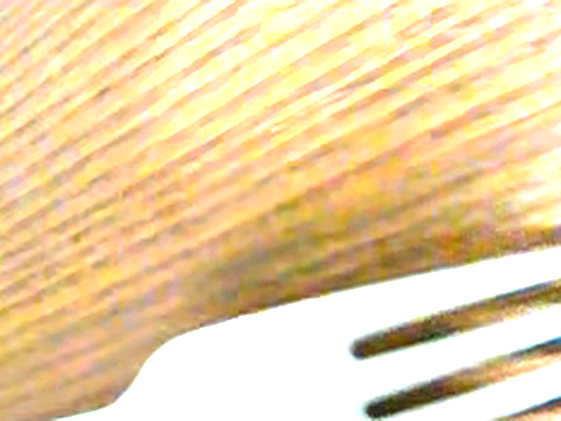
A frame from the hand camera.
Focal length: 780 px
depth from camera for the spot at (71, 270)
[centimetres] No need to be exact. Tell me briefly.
Estimated at 10 centimetres.

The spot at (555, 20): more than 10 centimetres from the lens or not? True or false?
False.

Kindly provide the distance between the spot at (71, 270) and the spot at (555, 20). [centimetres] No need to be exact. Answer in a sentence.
I get 6 centimetres.

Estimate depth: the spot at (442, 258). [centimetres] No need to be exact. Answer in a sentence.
It's about 9 centimetres away.

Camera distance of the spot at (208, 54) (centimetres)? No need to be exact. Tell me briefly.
Approximately 9 centimetres.

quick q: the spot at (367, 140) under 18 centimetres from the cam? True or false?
True.

